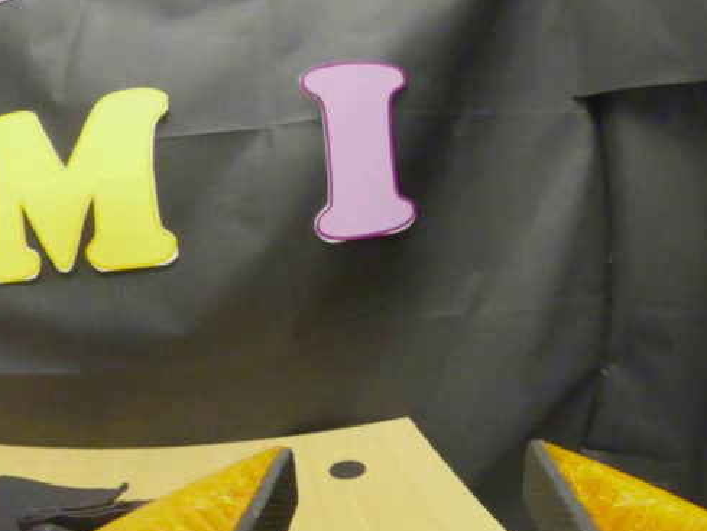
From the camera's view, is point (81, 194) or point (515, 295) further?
point (515, 295)

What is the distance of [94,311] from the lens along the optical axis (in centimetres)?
64.7

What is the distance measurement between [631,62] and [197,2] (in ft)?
2.37

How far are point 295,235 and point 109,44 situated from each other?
0.47 metres

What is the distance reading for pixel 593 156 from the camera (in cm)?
77.4

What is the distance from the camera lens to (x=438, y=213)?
735mm

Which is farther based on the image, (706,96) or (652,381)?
(652,381)

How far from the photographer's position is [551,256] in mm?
788

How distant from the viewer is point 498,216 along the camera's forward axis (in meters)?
0.76

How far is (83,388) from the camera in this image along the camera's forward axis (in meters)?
0.68

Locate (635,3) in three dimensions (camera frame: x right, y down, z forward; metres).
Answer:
(0.456, -0.504, 0.554)

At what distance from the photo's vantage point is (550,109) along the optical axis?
747 mm

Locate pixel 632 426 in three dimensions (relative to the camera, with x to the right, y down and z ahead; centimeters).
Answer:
(58.2, 39.3, 80.4)

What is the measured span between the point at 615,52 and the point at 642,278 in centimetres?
48.4

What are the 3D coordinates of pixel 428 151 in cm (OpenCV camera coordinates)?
(11.7, -20.7, 71.3)

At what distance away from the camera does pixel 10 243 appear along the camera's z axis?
1.927 ft

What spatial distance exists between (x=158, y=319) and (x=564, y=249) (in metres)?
0.71

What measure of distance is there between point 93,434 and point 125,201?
47.7 centimetres

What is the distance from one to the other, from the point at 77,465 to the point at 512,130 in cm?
101.0

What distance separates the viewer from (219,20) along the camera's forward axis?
0.61 meters
